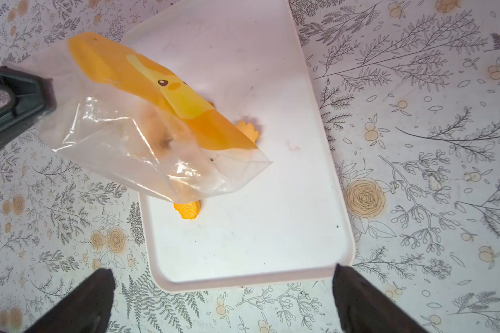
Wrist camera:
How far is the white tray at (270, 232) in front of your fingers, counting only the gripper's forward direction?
Close to 15 centimeters.
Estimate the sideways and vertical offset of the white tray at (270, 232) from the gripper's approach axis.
The gripper should go 6 centimeters right and 12 centimeters down.
